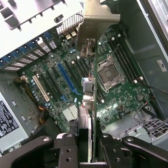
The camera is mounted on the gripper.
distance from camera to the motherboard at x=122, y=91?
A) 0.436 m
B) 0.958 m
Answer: A)
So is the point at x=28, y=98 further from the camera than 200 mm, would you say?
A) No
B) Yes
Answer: B)
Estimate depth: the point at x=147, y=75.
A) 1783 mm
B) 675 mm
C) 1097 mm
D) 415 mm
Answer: D)
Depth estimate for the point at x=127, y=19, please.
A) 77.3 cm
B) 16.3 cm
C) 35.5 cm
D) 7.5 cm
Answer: C)
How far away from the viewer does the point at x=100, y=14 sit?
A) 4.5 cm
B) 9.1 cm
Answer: B)
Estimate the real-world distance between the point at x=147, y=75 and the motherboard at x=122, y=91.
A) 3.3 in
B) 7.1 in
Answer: A)
